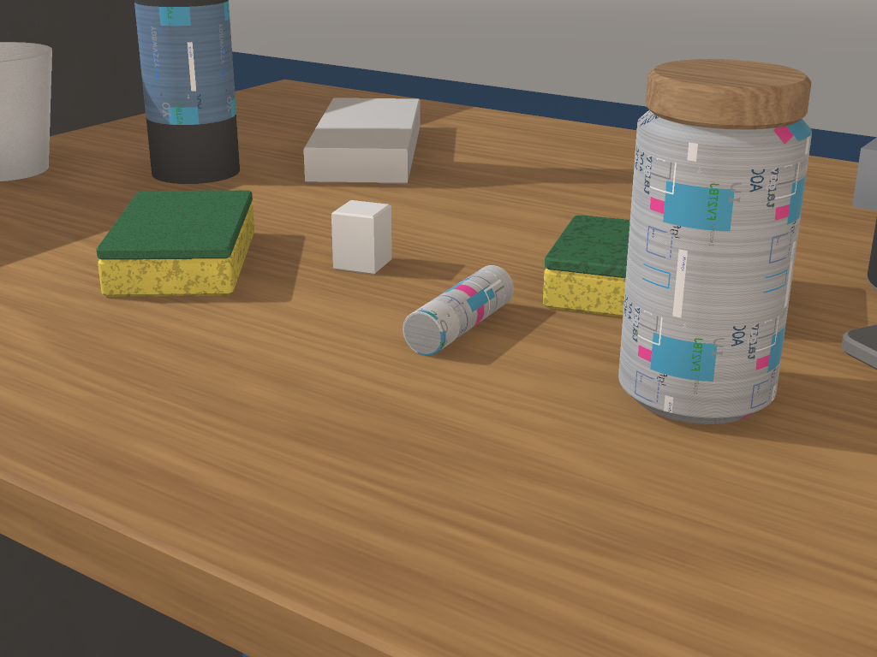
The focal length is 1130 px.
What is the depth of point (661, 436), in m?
0.44
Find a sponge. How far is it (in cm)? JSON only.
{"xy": [177, 244], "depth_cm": 56.5}
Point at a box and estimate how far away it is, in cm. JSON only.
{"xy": [364, 141], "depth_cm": 76.8}
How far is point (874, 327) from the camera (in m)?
0.52
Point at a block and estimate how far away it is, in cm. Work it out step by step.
Location: (361, 236)
Edge pixels: (361, 201), (362, 272)
Apparent size = √((362 − 361)² + (272 − 201)²) = 71 px
Physical size ≈ 3.8 cm
Distance from the camera = focal length × physical size ÷ apparent size = 1130 × 3.8 ÷ 71 = 60.5 cm
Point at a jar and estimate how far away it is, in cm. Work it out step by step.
Location: (713, 237)
Edge pixels: (699, 424), (730, 59)
Apparent size = √((730 − 699)² + (424 − 59)²) = 366 px
Physical size ≈ 14.1 cm
Distance from the camera = focal length × physical size ÷ apparent size = 1130 × 14.1 ÷ 366 = 43.5 cm
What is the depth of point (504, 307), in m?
0.56
